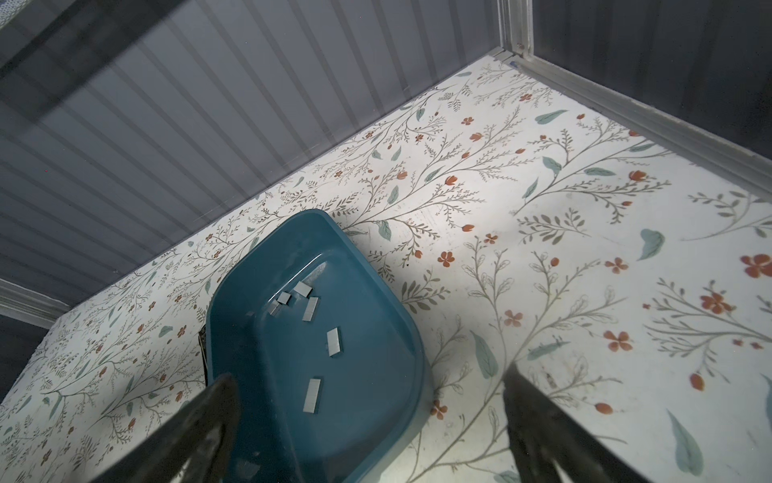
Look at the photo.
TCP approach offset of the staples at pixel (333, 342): 13.3 cm
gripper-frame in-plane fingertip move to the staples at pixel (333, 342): left by 3.6 cm and down by 12.1 cm
